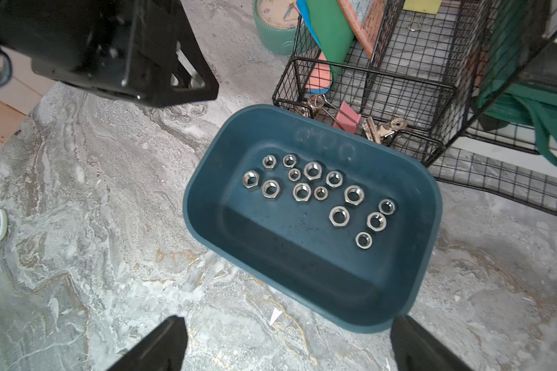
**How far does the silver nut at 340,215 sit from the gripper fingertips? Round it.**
Around 20 centimeters to the silver nut at 340,215.

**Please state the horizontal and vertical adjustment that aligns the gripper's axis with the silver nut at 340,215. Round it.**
Go 6 centimeters right and 6 centimeters down.

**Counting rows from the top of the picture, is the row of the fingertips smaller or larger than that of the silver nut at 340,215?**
The row number is larger for the fingertips.

